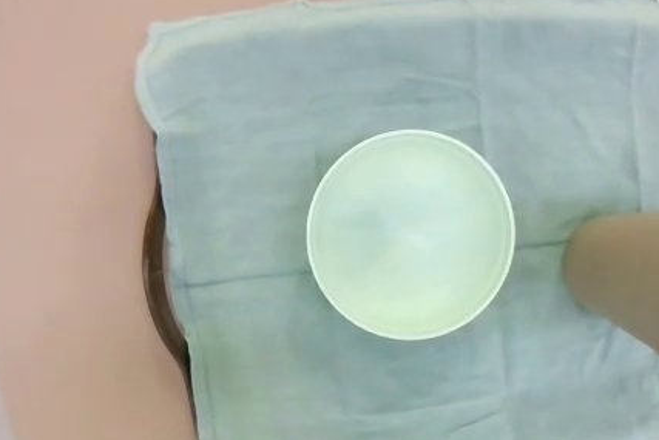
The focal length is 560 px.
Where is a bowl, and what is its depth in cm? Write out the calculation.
Position in the image: (409, 232)
Edge pixels: (411, 130), (411, 340)
Apparent size = 340 − 130 = 210 px
Actual size ≈ 13.1 cm
Depth = focal length × actual size ÷ apparent size = 560 × 13.1 ÷ 210 = 34.9 cm
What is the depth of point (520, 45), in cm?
34.4
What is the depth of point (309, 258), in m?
0.338
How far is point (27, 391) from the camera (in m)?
0.337
